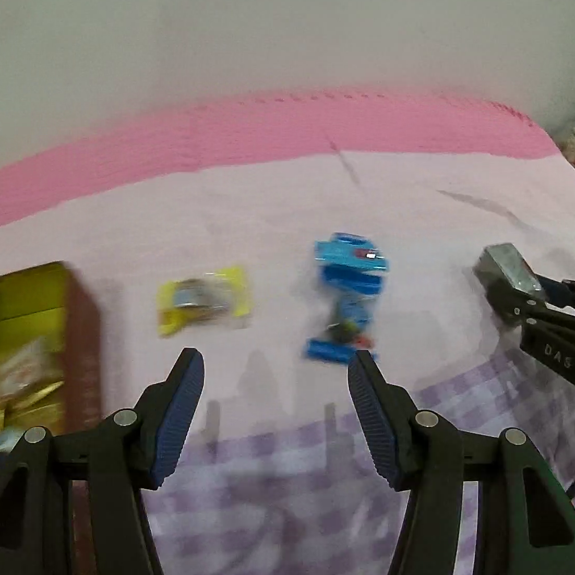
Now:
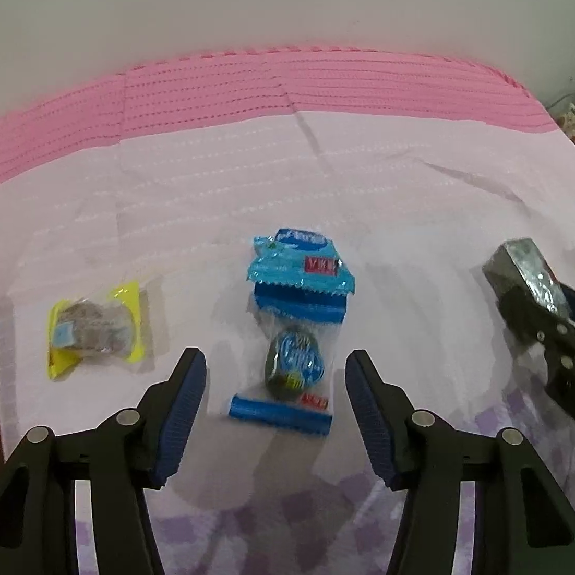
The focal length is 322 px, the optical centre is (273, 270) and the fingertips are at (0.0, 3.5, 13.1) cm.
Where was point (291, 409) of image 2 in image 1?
[348, 349]
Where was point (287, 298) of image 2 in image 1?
[343, 276]
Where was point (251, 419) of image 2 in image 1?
[320, 357]
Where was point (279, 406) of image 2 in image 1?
[340, 347]
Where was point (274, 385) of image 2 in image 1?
[337, 330]
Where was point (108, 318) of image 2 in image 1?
[215, 288]
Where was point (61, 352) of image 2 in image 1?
[178, 313]
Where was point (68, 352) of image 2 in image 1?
[182, 313]
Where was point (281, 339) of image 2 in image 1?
[341, 300]
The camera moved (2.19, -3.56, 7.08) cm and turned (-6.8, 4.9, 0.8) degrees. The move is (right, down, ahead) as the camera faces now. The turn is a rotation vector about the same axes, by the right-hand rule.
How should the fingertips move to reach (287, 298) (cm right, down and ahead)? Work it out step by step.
In image 1: (343, 276)
Lens distortion: small
With the camera's turn undone = (343, 276) rotated by (6.8, -4.9, -0.8) degrees = (315, 237)
Shift in y = 237 - 298 = -61 px
Pixels from centre = 237 - 270 = -33 px
Depth = (focal length * move down - pixels from centre * move ahead) / shift = (322 * (-3.56) - (-33) * 7.08) / (-61) = (-1146.32 - (-233.64)) / (-61) = -912.68 / (-61) = 15.0 cm
Right of the camera = (x - centre x) * depth / focal length = (287 - 273) * 15.0 / 322 = 0.7 cm
Down from the camera = (y - centre y) * depth / focal length = (298 - 270) * 15.0 / 322 = 1.3 cm
From the fingertips = (right, down, depth) - fingertips = (0.7, 1.3, 15.0) - (0.0, 3.5, 13.1) = (0.7, -2.2, 1.9) cm
Between the fingers? no
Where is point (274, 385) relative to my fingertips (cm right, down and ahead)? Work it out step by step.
In image 1: (337, 330)
Lens distortion: small
With the camera's turn undone = (337, 330) rotated by (6.8, -4.9, -0.8) degrees = (309, 290)
Shift in y = 290 - 385 = -95 px
Pixels from centre = 290 - 270 = 20 px
Depth = (focal length * move down - pixels from centre * move ahead) / shift = (322 * (-3.56) - 20 * 7.08) / (-95) = (-1146.32 - 141.6) / (-95) = -1287.92 / (-95) = 13.6 cm
Right of the camera ~ 0.0 cm
Down from the camera ~ 5.1 cm
From the fingertips = (right, down, depth) - fingertips = (0.0, 5.1, 13.6) - (0.0, 3.5, 13.1) = (0.0, 1.6, 0.5) cm
Between the fingers? maybe
